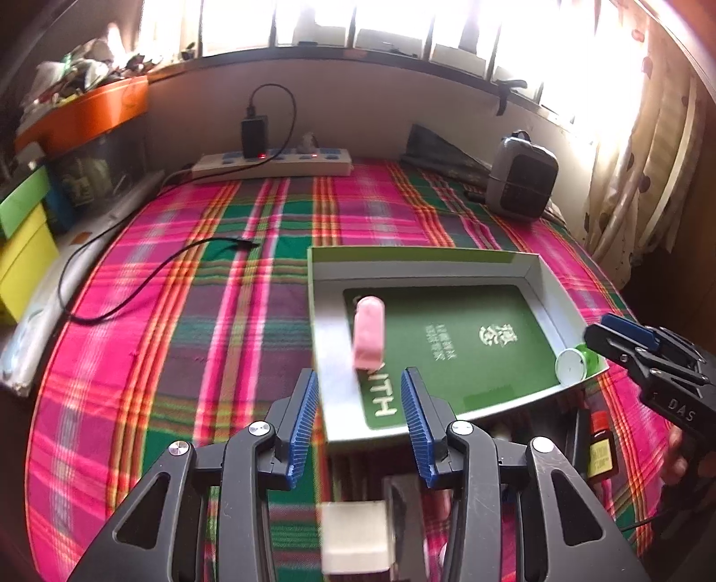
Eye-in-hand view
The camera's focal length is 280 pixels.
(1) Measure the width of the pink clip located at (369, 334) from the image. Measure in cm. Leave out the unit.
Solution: 2.1
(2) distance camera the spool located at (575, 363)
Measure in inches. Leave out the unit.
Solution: 6.7
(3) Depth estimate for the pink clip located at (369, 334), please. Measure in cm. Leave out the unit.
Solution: 17.1
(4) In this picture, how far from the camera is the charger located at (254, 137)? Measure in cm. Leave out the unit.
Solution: 34.5
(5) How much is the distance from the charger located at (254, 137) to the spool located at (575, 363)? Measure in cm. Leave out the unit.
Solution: 48.4
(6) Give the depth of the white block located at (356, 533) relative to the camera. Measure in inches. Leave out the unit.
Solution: 3.9
